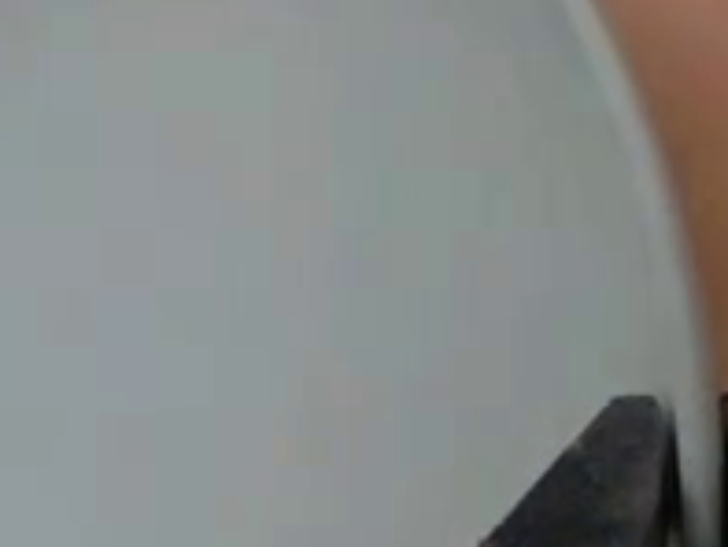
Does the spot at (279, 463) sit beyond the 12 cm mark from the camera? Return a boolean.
true
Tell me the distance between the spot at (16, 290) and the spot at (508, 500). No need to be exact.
9 cm
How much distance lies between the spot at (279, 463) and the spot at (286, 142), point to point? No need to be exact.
4 cm
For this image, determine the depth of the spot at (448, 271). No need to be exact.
14 cm
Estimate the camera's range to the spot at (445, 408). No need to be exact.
14 cm
